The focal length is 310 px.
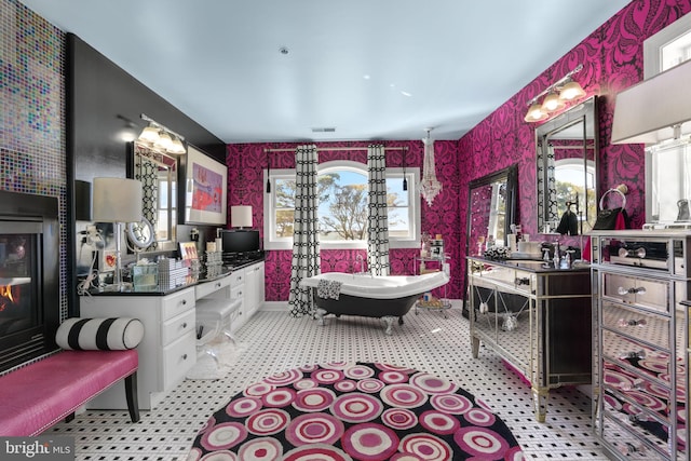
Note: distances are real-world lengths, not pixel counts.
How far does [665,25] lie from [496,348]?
2423mm

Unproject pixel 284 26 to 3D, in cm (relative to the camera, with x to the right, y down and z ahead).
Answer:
(-44, -147, 222)

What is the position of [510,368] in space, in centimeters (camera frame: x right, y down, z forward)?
(153, 129, 287)

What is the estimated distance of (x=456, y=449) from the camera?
1309 millimetres

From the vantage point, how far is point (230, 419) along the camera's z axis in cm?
154

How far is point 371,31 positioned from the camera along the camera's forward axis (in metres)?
2.29

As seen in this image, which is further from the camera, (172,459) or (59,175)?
(59,175)

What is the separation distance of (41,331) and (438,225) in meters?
4.74

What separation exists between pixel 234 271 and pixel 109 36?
2464mm

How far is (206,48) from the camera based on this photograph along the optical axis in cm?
247

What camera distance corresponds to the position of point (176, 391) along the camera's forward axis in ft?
8.36

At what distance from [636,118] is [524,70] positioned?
1.72m

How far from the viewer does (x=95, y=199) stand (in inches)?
90.0

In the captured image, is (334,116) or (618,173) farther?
(334,116)

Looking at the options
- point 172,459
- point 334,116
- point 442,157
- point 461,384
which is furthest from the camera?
point 442,157

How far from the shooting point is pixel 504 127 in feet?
11.9

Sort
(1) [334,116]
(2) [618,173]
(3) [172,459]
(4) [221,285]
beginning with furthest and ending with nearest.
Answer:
(1) [334,116]
(4) [221,285]
(2) [618,173]
(3) [172,459]

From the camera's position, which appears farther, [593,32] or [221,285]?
[221,285]

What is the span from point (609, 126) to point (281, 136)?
394cm

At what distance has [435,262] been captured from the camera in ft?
16.4

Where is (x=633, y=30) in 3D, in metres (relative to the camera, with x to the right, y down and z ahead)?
(1.85, -1.28, 1.98)

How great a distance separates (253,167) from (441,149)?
313cm

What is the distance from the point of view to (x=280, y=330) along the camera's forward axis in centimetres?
402
